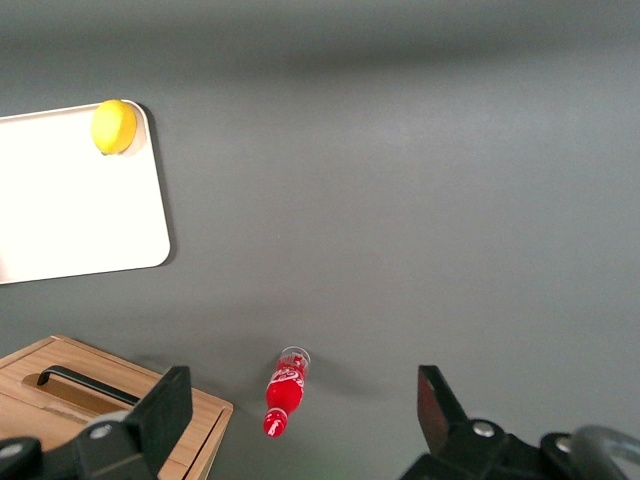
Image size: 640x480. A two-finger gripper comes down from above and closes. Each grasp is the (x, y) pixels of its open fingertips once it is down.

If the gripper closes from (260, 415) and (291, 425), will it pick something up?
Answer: Yes

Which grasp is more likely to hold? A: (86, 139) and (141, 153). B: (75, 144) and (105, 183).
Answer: A

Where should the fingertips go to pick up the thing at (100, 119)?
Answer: [[108, 156], [130, 102]]

